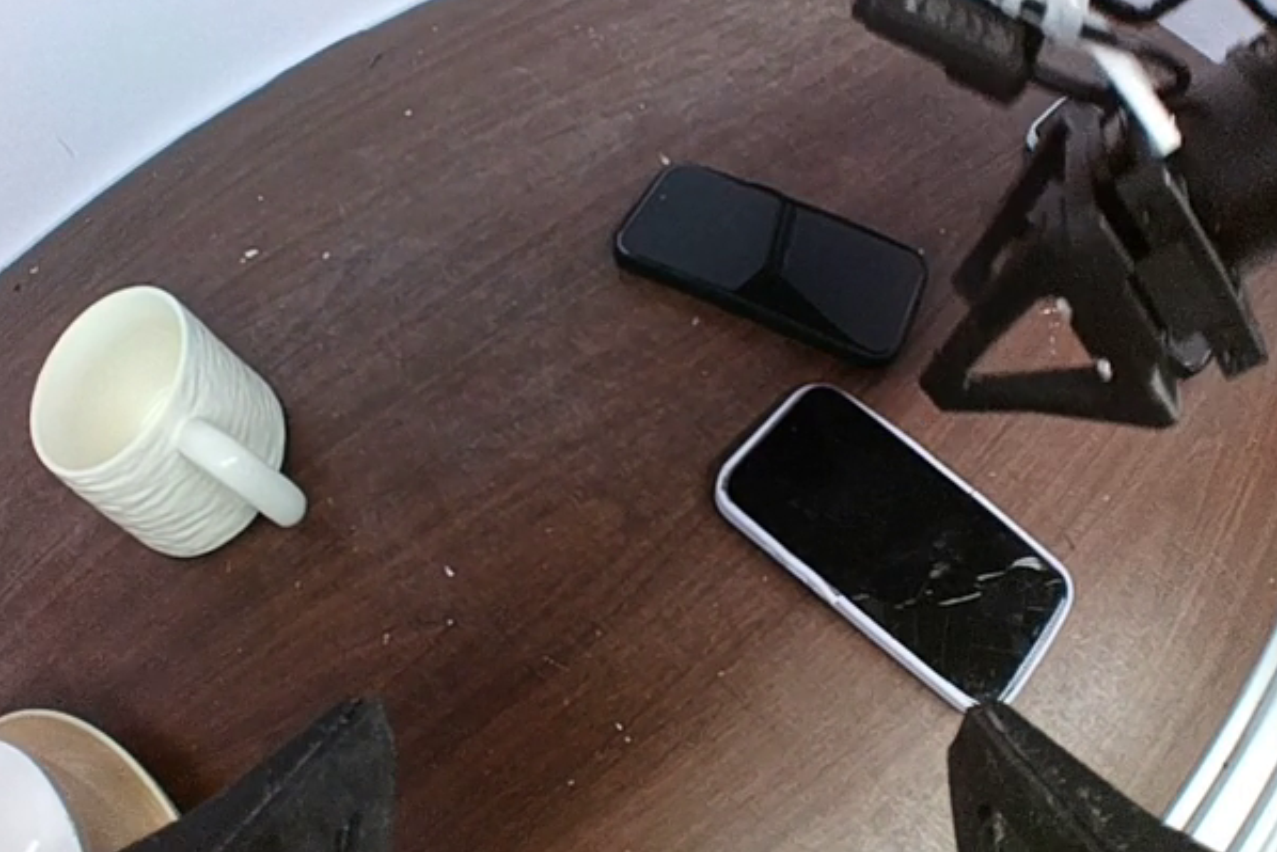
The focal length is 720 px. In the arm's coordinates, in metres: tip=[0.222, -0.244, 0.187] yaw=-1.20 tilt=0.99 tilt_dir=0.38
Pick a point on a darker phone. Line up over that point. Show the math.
Darker phone: pixel (729, 240)
Going straight down, the gripper lands at: (675, 770)
Error right in the picture ≈ 0.026 m
Error up in the picture ≈ 0.242 m
Picture right, in the arm's axes = (cos(yaw), sin(yaw)) = (cos(-1.20), sin(-1.20)) = (0.362, -0.932)
Picture up, in the arm's axes = (-sin(yaw), cos(yaw)) = (0.932, 0.362)
Move = error right × picture right + error up × picture up = 0.026 × (0.362, -0.932) + 0.242 × (0.932, 0.362) = (0.235, 0.063) m
Target = tip + move = (0.222, -0.244) + (0.235, 0.063) = (0.457, -0.181) m
Distance to move = √(0.235² + 0.063²) = 0.243 m
Already lined up (within 0.02 m)? 0.243 ≥ 0.02, so no
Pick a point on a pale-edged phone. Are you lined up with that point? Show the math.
Pale-edged phone: pixel (853, 507)
Going straight down, the gripper lands at: (675, 770)
Error right in the picture ≈ 0.072 m
Error up in the picture ≈ 0.102 m
Picture right, in the arm's axes = (cos(yaw), sin(yaw)) = (cos(-1.20), sin(-1.20)) = (0.362, -0.932)
Picture up, in the arm's axes = (-sin(yaw), cos(yaw)) = (0.932, 0.362)
Move = error right × picture right + error up × picture up = 0.072 × (0.362, -0.932) + 0.102 × (0.932, 0.362) = (0.121, -0.030) m
Target = tip + move = (0.222, -0.244) + (0.121, -0.030) = (0.343, -0.274) m
Distance to move = √(0.121² + (-0.030)²) = 0.125 m
Lined up (within 0.02 m)? 0.125 ≥ 0.02, so no
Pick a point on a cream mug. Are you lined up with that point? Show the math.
Cream mug: pixel (184, 419)
Going straight down, the gripper lands at: (675, 770)
Error right in the picture ≈ -0.190 m
Error up in the picture ≈ 0.105 m
Picture right, in the arm's axes = (cos(yaw), sin(yaw)) = (cos(-1.20), sin(-1.20)) = (0.362, -0.932)
Picture up, in the arm's axes = (-sin(yaw), cos(yaw)) = (0.932, 0.362)
Move = error right × picture right + error up × picture up = -0.190 × (0.362, -0.932) + 0.105 × (0.932, 0.362) = (0.029, 0.215) m
Target = tip + move = (0.222, -0.244) + (0.029, 0.215) = (0.251, -0.029) m
Distance to move = √(0.029² + 0.215²) = 0.217 m
Lined up (within 0.02 m)? 0.217 ≥ 0.02, so no
